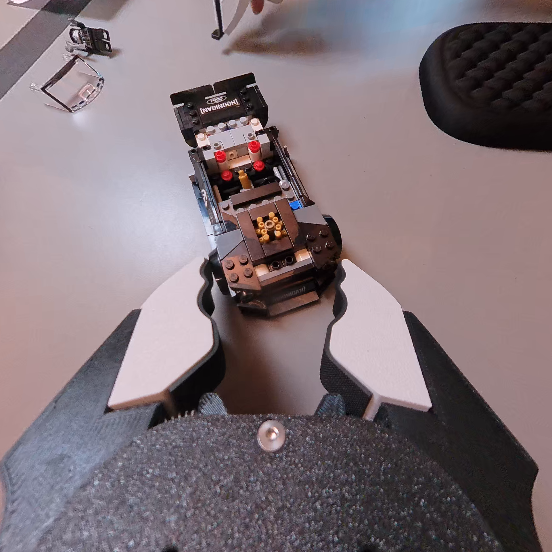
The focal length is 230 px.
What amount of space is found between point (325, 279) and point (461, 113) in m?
0.172

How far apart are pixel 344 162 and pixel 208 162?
10.4 centimetres

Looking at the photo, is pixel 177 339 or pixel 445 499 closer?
pixel 445 499

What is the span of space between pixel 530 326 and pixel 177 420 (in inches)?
7.73

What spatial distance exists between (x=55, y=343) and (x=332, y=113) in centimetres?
26.6

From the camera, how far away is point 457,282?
15.0 cm

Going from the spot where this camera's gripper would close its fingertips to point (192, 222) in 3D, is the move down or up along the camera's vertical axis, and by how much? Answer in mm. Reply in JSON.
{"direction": "up", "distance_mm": 30}

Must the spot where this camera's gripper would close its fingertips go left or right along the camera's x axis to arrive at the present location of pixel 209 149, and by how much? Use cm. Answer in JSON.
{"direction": "left", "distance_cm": 4.4}

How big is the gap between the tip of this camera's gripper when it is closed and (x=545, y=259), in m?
0.180

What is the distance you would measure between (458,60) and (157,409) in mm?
302

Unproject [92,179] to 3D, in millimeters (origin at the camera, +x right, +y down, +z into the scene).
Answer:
(-146, -77, 184)

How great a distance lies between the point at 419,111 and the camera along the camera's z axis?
0.198 m

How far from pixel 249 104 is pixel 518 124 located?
0.197 metres

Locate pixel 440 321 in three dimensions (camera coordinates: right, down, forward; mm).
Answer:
(101, 28, 142)

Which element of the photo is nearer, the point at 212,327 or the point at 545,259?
the point at 212,327

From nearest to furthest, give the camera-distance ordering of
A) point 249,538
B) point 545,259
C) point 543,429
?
point 249,538
point 543,429
point 545,259

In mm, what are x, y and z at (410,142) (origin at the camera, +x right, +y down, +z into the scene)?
(109, -108, 188)

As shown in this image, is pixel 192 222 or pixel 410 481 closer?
pixel 410 481

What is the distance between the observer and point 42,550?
3.5cm

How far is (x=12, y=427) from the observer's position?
12.9 centimetres

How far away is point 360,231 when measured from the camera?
164 mm

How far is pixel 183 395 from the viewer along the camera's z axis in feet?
0.208

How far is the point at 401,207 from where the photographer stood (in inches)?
6.65

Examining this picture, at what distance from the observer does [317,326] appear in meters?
0.143

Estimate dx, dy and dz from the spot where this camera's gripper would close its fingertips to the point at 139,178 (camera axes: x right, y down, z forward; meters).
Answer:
(-0.106, -0.068, 0.040)

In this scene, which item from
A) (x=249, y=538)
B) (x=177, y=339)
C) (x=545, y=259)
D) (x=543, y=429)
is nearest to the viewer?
(x=249, y=538)

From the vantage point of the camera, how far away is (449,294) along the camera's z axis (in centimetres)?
14.8
